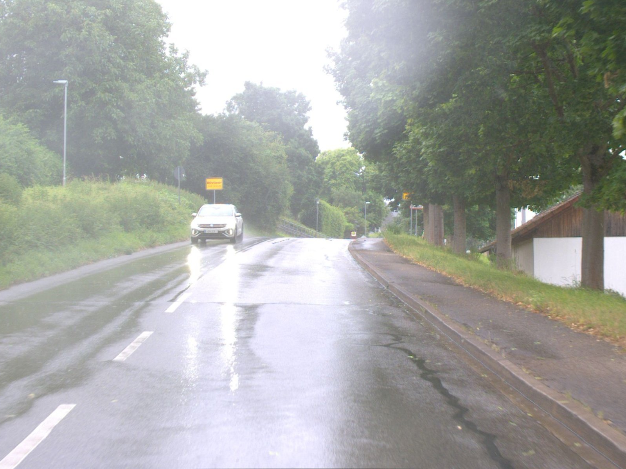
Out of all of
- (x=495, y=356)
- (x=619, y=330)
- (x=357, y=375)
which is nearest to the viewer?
(x=357, y=375)

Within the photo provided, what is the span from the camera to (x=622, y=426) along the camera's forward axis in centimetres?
895

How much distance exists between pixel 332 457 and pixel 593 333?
25.3 feet

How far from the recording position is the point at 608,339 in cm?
1455

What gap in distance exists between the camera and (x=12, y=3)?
71.0 meters

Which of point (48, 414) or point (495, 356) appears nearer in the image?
point (48, 414)

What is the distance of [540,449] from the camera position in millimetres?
8736

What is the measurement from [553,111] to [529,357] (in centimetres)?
1509

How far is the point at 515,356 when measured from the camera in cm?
1336

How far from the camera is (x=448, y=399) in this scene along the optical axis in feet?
35.9

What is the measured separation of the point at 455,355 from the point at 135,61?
58912mm

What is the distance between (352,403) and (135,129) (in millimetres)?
61839

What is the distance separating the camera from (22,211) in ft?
103

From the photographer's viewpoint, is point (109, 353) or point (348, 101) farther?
point (348, 101)

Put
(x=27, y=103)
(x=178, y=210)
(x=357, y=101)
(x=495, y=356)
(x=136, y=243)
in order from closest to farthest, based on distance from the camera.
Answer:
(x=495, y=356) < (x=136, y=243) < (x=357, y=101) < (x=178, y=210) < (x=27, y=103)

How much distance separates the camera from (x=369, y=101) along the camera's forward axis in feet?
142

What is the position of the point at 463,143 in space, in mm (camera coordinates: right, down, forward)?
(3080, -1856, 27486)

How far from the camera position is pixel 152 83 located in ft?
231

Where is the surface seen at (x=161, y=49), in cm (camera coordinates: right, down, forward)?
(-854, -1033, 7532)

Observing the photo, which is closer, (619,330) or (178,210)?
(619,330)

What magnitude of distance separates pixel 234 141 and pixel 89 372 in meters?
66.7

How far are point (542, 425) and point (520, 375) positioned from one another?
2335 mm

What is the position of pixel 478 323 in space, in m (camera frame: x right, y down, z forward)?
(2.10, 1.13, 17.06)
